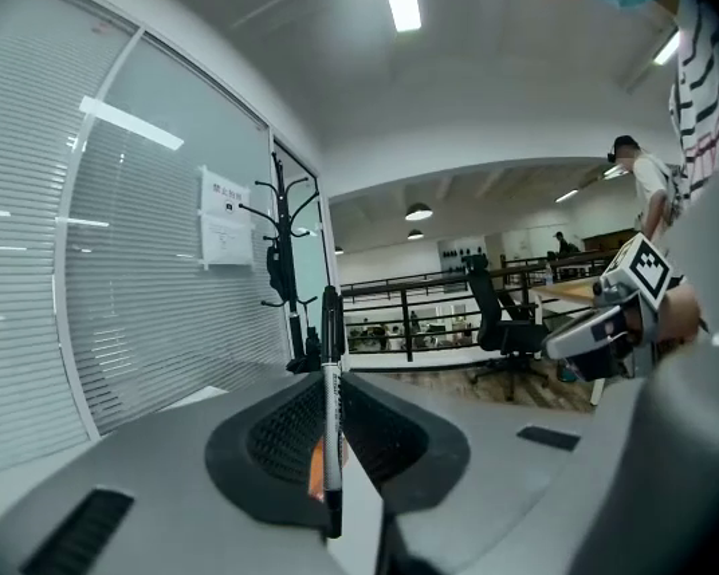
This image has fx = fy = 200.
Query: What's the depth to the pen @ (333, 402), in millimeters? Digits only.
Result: 106
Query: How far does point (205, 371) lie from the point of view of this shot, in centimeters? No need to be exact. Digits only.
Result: 67
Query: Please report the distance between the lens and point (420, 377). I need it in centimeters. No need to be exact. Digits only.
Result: 203
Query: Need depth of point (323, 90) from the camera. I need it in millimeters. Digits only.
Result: 1854
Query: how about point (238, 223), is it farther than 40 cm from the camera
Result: Yes
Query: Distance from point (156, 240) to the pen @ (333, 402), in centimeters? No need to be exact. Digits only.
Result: 84
